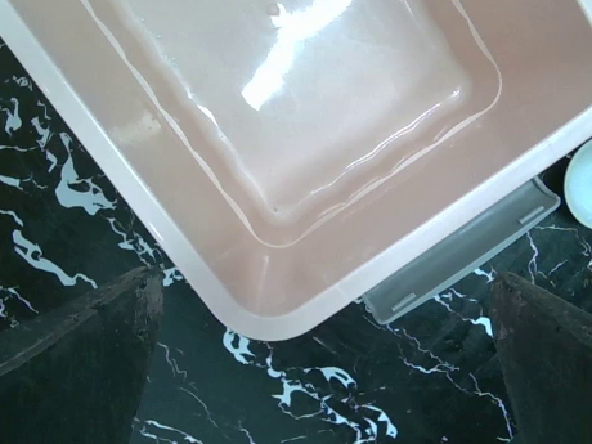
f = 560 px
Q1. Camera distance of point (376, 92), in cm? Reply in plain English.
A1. The depth of point (376, 92) is 36.6 centimeters.

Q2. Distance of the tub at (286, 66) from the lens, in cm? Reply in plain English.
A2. The z-distance from the camera to the tub at (286, 66) is 36.3 centimeters.

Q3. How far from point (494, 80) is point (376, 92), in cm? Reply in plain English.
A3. The estimated distance from point (494, 80) to point (376, 92) is 7.6 centimeters.

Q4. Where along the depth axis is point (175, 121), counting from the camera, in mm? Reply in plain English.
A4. The range from the camera to point (175, 121) is 356 millimeters.

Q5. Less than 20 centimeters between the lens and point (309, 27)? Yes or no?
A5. No.

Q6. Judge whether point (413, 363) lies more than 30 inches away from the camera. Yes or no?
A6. No.

